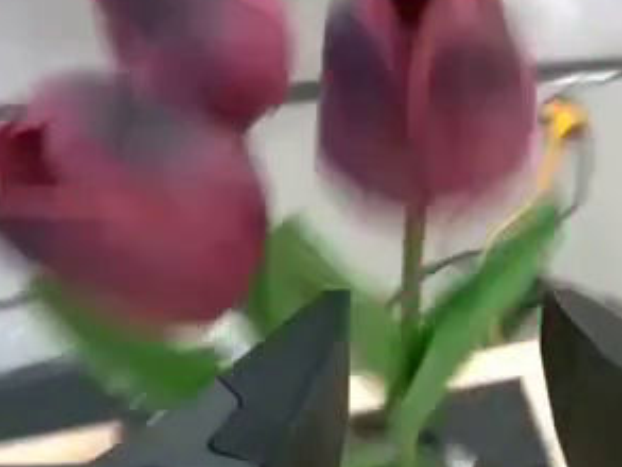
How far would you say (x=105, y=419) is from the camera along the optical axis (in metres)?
0.403

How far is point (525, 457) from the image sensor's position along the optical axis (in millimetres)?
367

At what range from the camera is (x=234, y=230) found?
0.113m

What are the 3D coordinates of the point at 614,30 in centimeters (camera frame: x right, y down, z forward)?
(88.3, -59.0, 189.5)

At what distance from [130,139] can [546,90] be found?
5.920ft

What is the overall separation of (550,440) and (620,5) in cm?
195.8

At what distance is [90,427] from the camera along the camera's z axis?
395mm

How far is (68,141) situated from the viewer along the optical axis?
0.111 meters

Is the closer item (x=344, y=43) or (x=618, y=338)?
(x=618, y=338)

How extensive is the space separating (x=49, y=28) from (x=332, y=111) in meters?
1.836

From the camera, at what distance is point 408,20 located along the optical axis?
121 mm

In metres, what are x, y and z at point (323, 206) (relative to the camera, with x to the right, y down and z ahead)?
(0.034, -0.059, 1.521)

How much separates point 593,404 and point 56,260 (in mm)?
78

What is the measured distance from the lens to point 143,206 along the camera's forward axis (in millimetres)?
107

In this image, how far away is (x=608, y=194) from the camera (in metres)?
1.558

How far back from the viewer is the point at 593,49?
1.853m

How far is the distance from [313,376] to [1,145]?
0.217 ft

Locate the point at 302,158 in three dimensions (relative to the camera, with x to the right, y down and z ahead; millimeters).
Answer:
(-13, -174, 1598)

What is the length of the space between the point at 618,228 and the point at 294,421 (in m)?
1.601
